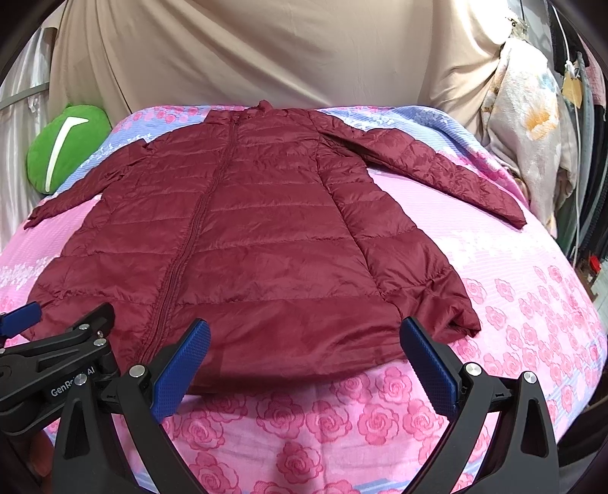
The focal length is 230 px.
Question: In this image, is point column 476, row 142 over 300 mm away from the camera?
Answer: Yes

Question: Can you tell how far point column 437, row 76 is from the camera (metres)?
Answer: ~0.463 m

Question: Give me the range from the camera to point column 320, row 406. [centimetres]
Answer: ~13.5 cm

